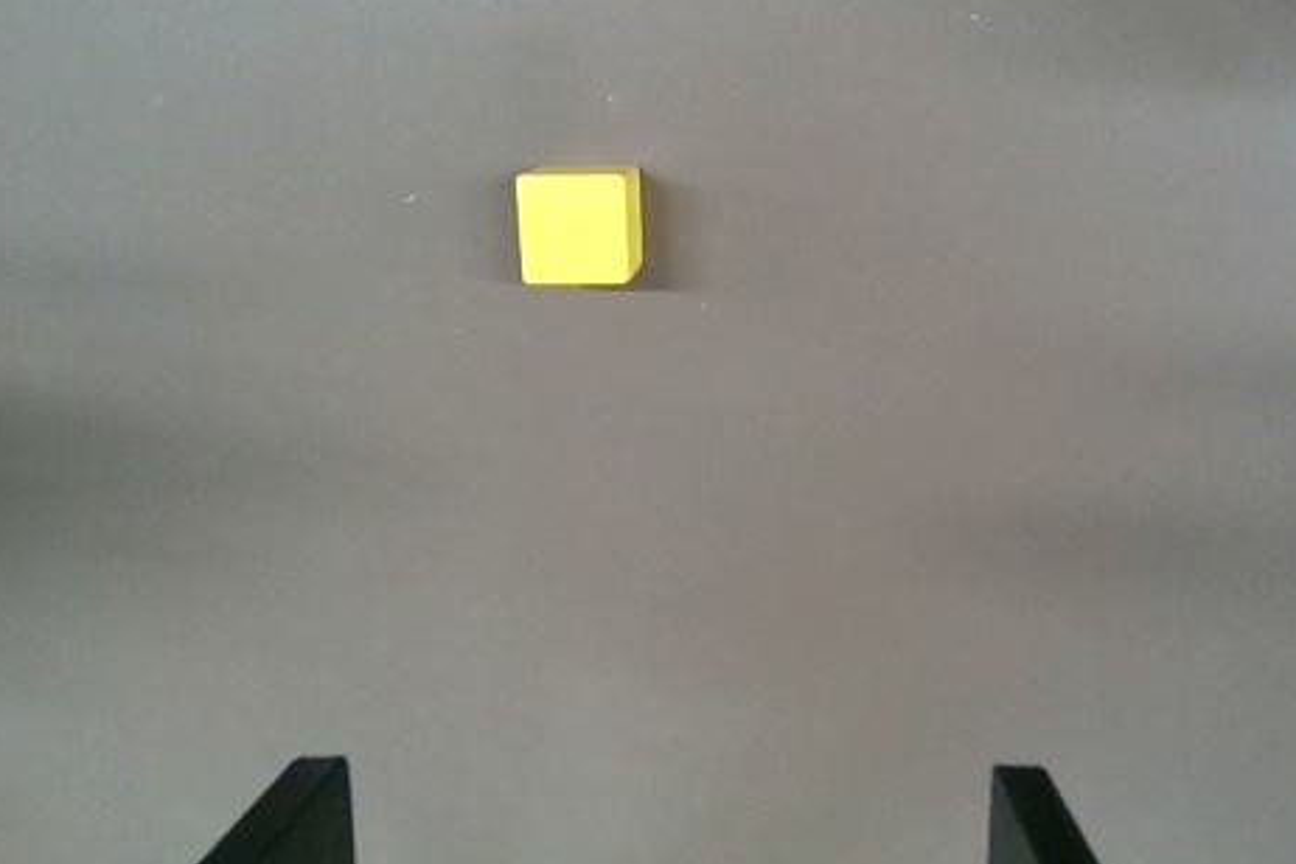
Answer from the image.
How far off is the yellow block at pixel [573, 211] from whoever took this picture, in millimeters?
About 488 millimeters from the camera.
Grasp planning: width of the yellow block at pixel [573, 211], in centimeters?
I'd put it at 5.4 centimeters.
